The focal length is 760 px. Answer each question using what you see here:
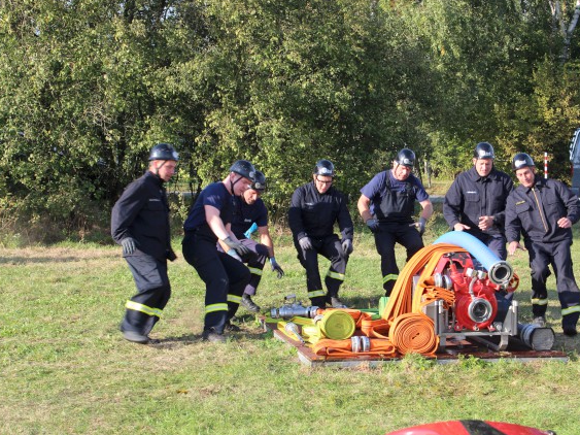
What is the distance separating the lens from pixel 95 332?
8.99 metres

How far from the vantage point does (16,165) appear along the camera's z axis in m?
17.4

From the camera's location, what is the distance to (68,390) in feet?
22.0

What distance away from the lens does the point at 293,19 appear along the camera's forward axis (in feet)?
57.2

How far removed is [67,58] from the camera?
1723 centimetres

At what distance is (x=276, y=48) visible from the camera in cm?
1741

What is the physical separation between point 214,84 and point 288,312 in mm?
9283

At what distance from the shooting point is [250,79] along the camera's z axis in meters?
17.6

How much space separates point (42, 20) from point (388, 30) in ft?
28.3

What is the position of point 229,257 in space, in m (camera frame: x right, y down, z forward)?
(-0.73, 0.48, 9.21)

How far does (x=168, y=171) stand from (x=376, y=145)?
38.8 ft

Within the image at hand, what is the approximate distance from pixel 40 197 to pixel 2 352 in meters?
10.2

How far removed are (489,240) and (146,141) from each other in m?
10.3

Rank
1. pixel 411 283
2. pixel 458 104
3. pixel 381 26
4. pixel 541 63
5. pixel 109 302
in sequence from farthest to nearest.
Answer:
pixel 541 63 > pixel 458 104 > pixel 381 26 > pixel 109 302 > pixel 411 283

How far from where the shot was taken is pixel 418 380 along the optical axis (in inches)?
268

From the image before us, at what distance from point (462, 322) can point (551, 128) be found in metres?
25.2

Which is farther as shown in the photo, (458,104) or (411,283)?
(458,104)

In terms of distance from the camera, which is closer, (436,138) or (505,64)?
(436,138)

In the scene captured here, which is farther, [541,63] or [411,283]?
[541,63]

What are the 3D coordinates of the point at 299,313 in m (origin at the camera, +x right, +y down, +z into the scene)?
(0.11, 1.16, 9.22)

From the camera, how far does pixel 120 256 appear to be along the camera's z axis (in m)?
15.7

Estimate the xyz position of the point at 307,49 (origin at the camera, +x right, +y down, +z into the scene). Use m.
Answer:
(0.40, -3.78, 17.23)

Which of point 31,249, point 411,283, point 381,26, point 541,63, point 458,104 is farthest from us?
point 541,63
